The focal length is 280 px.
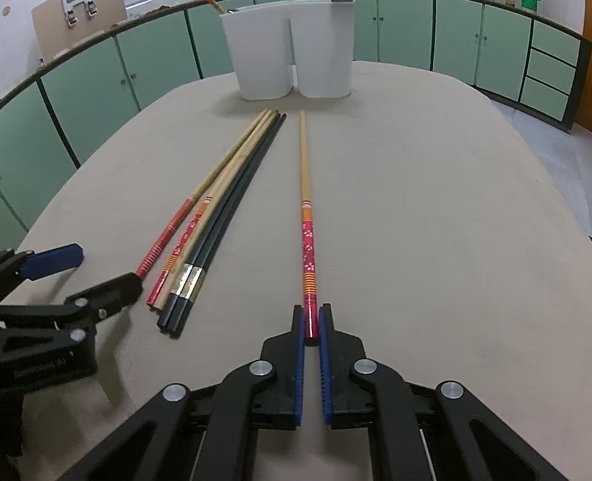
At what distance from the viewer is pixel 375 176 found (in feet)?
0.611

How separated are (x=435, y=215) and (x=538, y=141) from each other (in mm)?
1702

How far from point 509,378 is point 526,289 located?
53 millimetres

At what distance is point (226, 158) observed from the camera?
0.729 ft

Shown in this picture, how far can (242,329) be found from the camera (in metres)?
0.124

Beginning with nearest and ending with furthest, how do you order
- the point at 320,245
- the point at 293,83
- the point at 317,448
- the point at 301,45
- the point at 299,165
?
the point at 317,448
the point at 320,245
the point at 299,165
the point at 301,45
the point at 293,83

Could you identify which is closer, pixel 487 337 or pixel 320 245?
pixel 487 337

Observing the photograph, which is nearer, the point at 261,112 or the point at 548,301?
the point at 548,301

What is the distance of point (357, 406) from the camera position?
0.218ft

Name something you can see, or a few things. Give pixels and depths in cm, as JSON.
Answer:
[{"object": "white two-compartment holder", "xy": [288, 52], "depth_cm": 26.3}, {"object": "single floral chopstick", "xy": [305, 222], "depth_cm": 16.0}]

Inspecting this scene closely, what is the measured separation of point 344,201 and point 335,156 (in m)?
0.053

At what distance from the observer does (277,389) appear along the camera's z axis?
7.2 cm

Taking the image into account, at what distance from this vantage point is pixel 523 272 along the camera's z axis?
0.119 m

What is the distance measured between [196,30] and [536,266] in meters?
1.744

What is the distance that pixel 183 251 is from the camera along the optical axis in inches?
6.11

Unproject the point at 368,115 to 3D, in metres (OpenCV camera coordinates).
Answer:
(0.070, -0.124, 0.252)

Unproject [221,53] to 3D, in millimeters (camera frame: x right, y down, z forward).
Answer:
(-464, -1121, 1370)

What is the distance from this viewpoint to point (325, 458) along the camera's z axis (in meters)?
0.082
